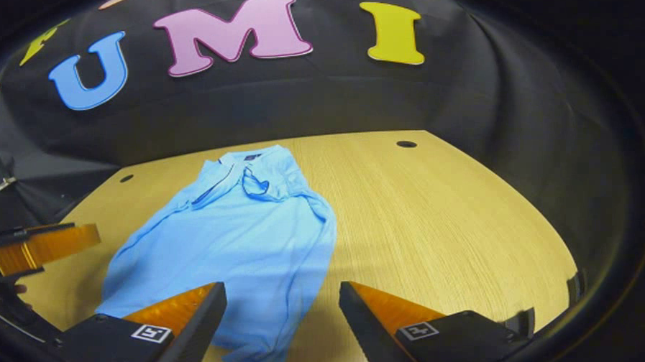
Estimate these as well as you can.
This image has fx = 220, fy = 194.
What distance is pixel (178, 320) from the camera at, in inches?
approx. 2.6 in
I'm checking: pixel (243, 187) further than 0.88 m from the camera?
no
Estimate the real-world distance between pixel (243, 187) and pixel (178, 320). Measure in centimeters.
approx. 37.0 cm
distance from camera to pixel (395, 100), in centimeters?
approx. 64.1 cm
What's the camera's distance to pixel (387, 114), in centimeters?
approx. 67.9 cm
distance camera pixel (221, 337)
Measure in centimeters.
approx. 13.9 cm
